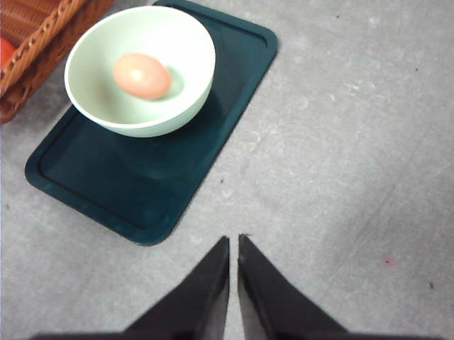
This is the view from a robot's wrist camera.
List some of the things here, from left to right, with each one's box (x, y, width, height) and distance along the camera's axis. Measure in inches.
brown wicker basket: [0, 0, 113, 124]; 11.8 in
red round object: [0, 38, 16, 29]; 12.7 in
dark green tray: [26, 0, 251, 245]; 11.9 in
light green bowl: [65, 6, 151, 131]; 12.7 in
brown egg: [113, 53, 59, 46]; 12.0 in

